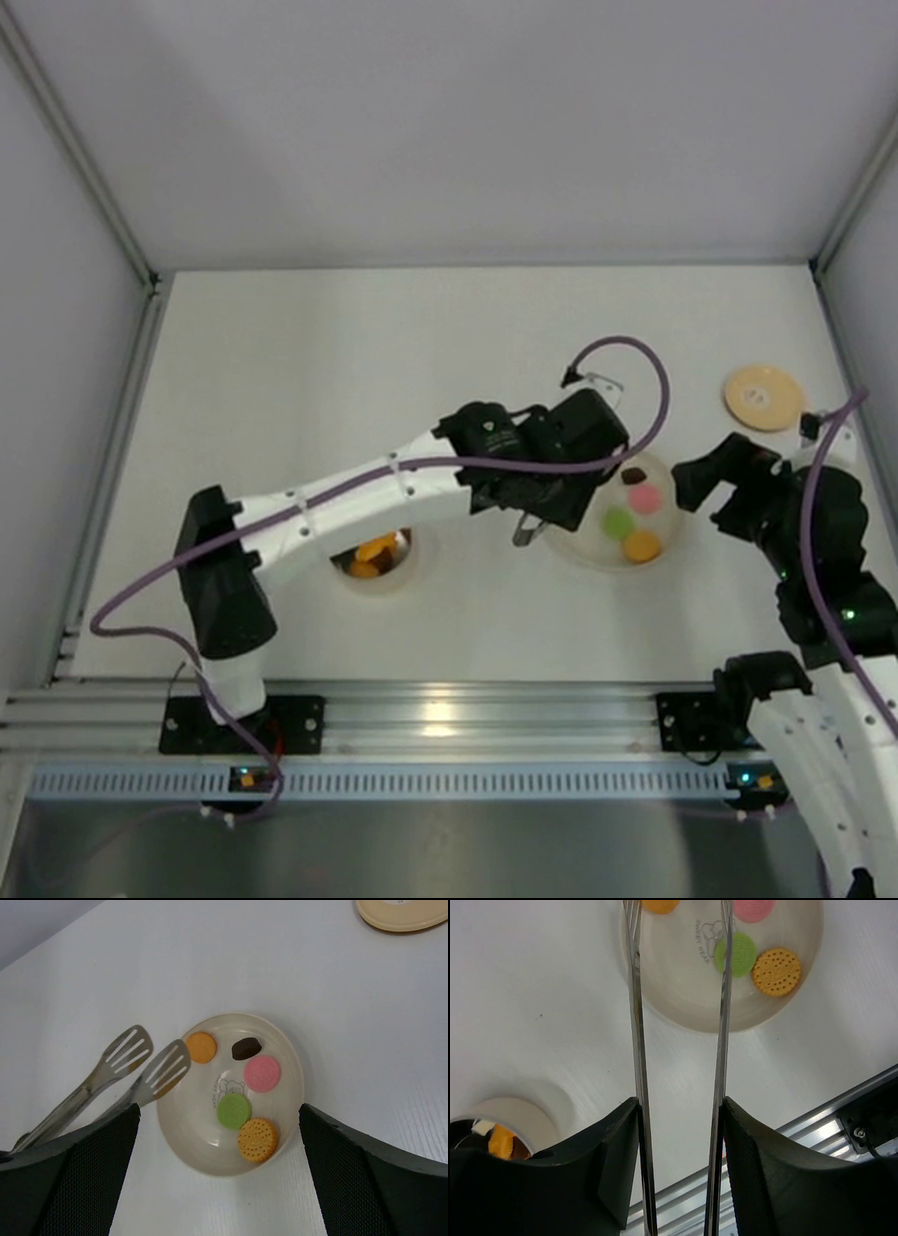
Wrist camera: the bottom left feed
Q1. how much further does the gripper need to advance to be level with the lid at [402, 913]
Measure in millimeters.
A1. 232mm.

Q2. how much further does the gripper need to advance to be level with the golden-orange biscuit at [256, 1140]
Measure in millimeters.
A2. 53mm.

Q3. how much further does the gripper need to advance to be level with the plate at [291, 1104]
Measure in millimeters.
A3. 86mm.

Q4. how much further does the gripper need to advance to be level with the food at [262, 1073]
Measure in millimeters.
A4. 124mm.

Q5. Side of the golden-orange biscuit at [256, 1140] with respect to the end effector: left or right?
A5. Right.

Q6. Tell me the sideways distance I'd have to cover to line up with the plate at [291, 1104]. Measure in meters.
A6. 0.079m to the right.

